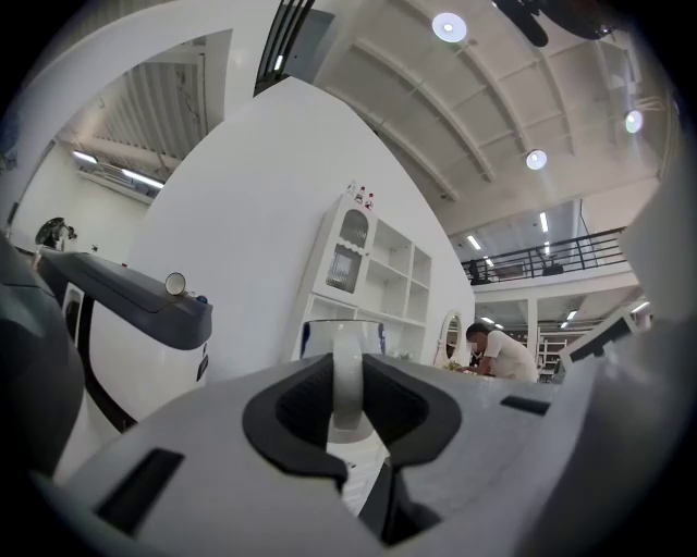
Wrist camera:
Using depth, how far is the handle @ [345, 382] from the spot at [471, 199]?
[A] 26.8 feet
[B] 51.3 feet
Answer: [A]
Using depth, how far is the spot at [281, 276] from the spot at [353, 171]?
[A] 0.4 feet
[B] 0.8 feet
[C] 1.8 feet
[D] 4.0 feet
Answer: [D]
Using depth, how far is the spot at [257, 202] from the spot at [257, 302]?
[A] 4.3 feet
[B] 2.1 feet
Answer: [B]
